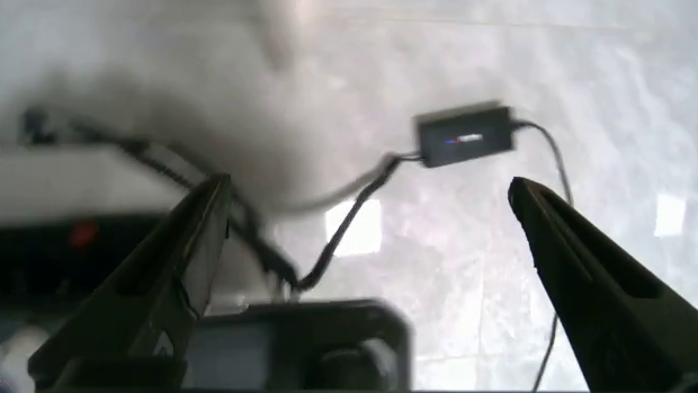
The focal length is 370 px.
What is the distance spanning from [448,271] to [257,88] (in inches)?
24.06

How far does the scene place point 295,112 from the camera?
0.761m

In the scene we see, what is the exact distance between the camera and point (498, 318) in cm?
95.4

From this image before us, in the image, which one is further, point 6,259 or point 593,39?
point 593,39

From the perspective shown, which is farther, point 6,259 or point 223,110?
point 223,110

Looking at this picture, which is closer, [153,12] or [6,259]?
[6,259]

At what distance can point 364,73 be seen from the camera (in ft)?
2.499

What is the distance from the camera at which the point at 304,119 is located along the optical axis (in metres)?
0.768

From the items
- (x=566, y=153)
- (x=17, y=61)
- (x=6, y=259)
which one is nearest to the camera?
(x=6, y=259)

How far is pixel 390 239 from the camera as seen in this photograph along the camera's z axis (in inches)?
33.98

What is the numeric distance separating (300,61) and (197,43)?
197 millimetres

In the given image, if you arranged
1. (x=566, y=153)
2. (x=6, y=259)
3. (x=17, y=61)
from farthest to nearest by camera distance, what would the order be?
(x=566, y=153) > (x=17, y=61) > (x=6, y=259)

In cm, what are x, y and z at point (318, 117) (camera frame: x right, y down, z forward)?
(-6.5, -16.5, 77.0)

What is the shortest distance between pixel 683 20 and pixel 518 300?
0.754 m

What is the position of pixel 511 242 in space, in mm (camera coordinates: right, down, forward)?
(397, 113, 903)

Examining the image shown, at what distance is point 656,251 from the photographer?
0.985 metres

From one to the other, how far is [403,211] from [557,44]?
50.0cm

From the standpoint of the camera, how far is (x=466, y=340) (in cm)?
95.9

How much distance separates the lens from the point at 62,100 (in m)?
0.691

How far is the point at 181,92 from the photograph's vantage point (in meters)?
0.718

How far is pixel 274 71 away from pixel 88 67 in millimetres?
345

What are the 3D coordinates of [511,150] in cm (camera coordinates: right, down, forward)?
(34.6, -9.9, 78.6)

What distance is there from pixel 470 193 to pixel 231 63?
585mm
